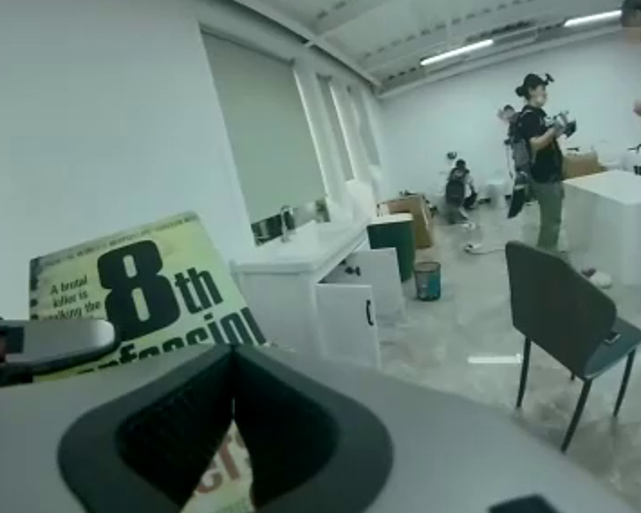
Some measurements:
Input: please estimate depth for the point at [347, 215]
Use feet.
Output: 9.9
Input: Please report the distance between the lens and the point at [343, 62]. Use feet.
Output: 11.1
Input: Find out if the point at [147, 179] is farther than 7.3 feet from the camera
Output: No.
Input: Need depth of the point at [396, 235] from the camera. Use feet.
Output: 7.9
